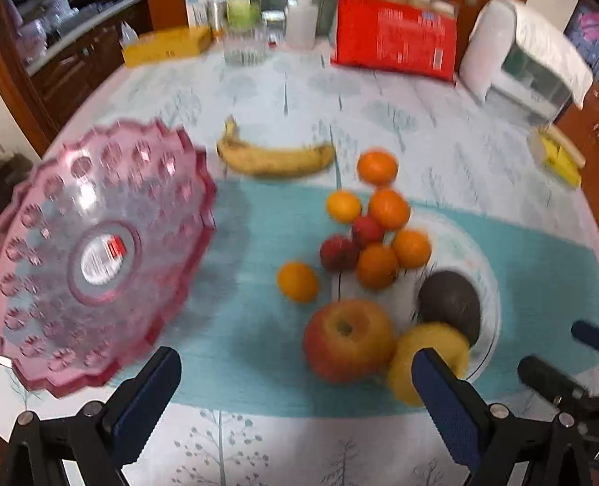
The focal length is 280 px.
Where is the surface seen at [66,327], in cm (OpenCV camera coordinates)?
(-21.9, 7.2, 18.5)

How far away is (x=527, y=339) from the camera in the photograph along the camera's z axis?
0.798 feet

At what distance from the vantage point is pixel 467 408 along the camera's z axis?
2.49 inches

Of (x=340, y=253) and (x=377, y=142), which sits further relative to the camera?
(x=377, y=142)

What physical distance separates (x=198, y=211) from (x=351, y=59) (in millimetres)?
443

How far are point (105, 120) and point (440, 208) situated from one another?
0.522m

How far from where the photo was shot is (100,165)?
0.832ft

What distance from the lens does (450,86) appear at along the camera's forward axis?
1.684ft

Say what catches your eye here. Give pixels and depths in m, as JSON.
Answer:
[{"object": "pink scalloped fruit dish", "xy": [95, 255], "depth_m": 0.238}, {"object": "red apple", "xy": [347, 341], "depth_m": 0.179}, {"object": "banana", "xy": [274, 157], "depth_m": 0.282}]

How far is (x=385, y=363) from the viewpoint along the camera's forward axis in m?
0.184

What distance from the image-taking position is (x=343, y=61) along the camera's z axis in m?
0.449

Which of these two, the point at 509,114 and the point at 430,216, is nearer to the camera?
the point at 430,216

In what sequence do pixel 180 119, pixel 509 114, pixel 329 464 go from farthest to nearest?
pixel 509 114 → pixel 180 119 → pixel 329 464

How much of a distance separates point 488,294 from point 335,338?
0.212m

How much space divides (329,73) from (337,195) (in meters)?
0.321

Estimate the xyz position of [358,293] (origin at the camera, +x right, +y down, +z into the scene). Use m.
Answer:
(0.054, 0.046, 0.252)

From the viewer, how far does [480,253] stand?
29.1cm

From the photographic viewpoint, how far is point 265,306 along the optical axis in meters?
0.237
